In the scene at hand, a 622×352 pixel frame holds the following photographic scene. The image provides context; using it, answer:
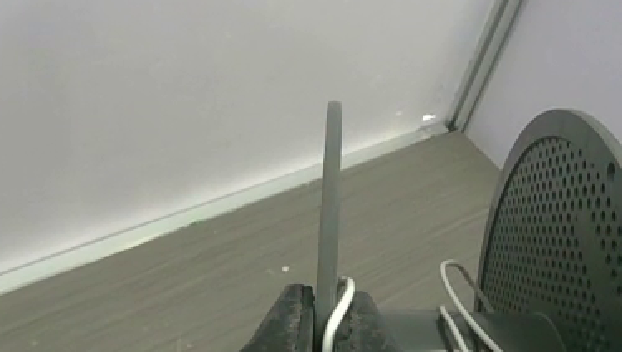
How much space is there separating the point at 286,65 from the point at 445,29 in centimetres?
26.0

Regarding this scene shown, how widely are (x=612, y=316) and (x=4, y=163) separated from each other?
656mm

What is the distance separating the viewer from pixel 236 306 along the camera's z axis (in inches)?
31.50

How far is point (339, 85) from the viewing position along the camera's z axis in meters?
0.924

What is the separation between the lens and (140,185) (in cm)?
83.1

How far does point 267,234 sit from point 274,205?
51mm

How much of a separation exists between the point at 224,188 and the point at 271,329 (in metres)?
0.820

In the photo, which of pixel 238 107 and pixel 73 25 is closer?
pixel 73 25

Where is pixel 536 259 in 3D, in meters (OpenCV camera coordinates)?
(0.062, 0.023, 0.193)

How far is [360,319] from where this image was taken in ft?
0.379

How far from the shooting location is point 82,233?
82.7 cm

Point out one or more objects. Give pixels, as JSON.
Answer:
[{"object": "spool flange", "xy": [330, 191]}]

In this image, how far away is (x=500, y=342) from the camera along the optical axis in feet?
0.589

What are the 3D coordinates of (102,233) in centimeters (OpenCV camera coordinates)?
(-24.3, 6.7, 84.0)

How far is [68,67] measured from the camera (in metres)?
0.669

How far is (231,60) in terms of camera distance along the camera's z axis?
2.571 feet

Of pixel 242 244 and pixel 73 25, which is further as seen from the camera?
pixel 242 244
